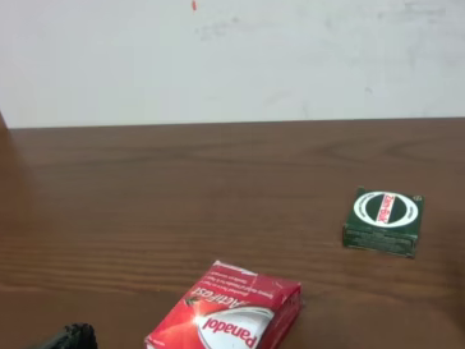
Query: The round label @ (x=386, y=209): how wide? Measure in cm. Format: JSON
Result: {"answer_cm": 5.5}
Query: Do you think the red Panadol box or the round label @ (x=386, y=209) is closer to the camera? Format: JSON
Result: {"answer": "red Panadol box"}
